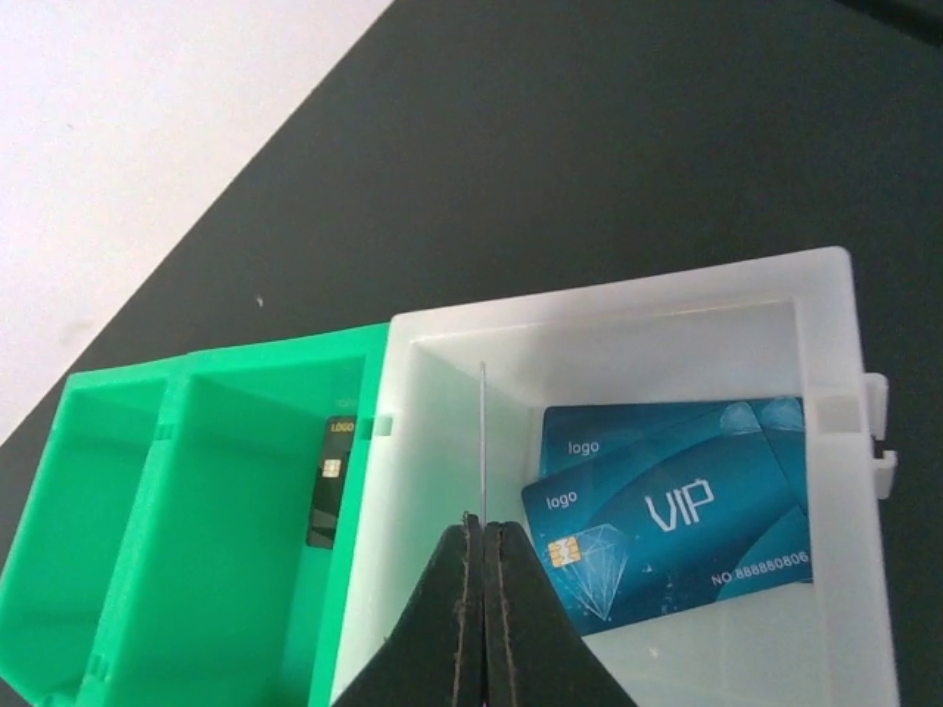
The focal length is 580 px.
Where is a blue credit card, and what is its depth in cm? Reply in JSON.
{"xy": [666, 507], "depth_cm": 18.4}
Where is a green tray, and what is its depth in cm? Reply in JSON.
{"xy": [165, 582], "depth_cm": 22.4}
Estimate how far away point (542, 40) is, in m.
0.309
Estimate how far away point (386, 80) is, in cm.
38.1
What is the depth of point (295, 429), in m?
0.280
